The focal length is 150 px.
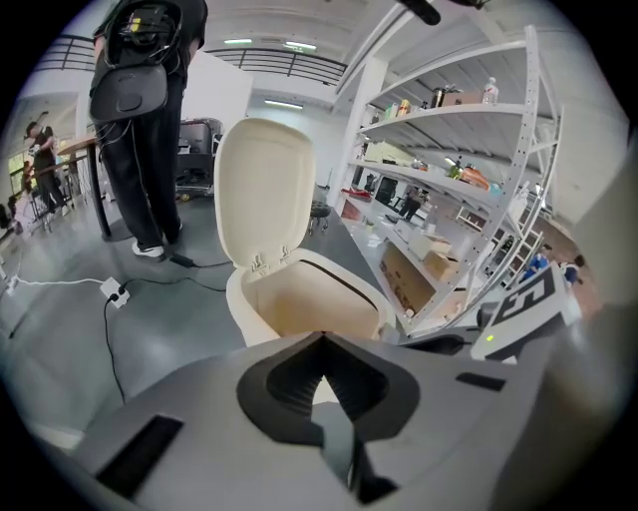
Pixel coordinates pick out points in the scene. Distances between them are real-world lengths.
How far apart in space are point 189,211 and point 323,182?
460.4 centimetres

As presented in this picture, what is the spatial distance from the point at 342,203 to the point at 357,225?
397 mm

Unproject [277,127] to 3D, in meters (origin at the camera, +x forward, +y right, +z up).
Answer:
(0.177, -0.065, 0.190)

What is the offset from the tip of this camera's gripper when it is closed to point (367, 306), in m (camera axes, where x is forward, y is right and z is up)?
(0.178, 0.083, -0.048)

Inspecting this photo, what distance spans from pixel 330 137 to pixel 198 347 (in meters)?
5.639

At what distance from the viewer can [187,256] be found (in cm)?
70.5

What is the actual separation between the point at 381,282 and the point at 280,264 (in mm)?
1043

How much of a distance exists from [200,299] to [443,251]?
3.831 feet

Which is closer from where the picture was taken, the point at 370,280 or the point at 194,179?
the point at 370,280

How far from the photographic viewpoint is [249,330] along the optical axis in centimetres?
17.8

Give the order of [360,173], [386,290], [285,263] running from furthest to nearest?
[360,173], [386,290], [285,263]

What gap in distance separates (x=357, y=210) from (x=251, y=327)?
2.405m

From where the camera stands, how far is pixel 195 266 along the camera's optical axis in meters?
0.668

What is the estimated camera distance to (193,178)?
5.290ft

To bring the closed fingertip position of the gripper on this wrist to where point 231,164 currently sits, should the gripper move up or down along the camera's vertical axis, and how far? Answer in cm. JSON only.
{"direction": "up", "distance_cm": 17.7}

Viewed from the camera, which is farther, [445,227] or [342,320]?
[445,227]

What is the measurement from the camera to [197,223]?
101.0 cm

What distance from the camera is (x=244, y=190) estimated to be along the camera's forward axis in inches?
7.98

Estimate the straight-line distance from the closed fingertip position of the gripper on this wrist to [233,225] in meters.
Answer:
0.200

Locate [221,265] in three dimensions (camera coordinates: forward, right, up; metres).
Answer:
(0.732, -0.546, -0.051)

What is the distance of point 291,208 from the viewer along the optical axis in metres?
0.293

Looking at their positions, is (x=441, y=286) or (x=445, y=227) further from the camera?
(x=445, y=227)

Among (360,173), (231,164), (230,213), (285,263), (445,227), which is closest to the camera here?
(231,164)

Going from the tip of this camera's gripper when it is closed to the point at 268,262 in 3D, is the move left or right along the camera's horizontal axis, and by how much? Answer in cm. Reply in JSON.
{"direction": "left", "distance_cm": 11.1}

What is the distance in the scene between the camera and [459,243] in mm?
714

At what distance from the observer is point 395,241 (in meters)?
0.896

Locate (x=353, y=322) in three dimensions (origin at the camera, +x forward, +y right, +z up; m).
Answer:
(0.324, 0.072, -0.152)
